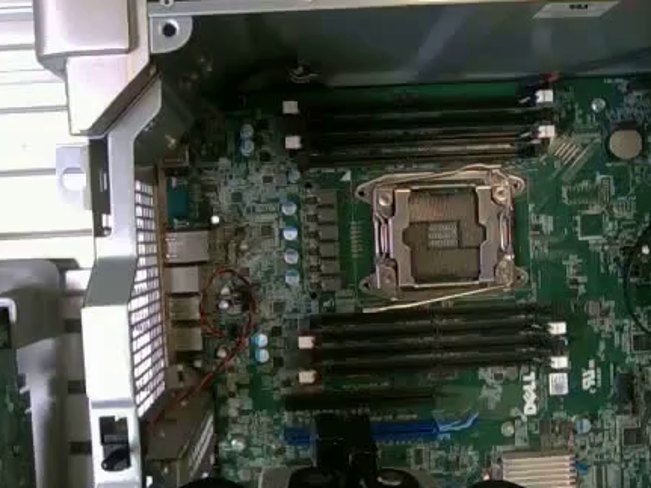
How far away from the viewer does the surface at column 11, row 428 sit? I need it in cm. Answer: 32.6 centimetres
How far away from the viewer does the surface at column 550, row 64 sit? I need it in cm. Answer: 33.7 centimetres
How far away from the viewer does the surface at column 32, row 375 sit? I need it in cm. Answer: 36.4 centimetres
How far away from the viewer does the surface at column 230, row 50 sit? I need it in cm. Answer: 28.1 centimetres
How far away from the viewer does the surface at column 233, row 201 sit? I need it in cm. Answer: 35.7 centimetres
How far away from the viewer does the surface at column 615, row 18 sit? I need it in cm. Answer: 26.9 centimetres
depth from camera for the surface at column 38, row 369
I need it in cm. Answer: 36.5 centimetres
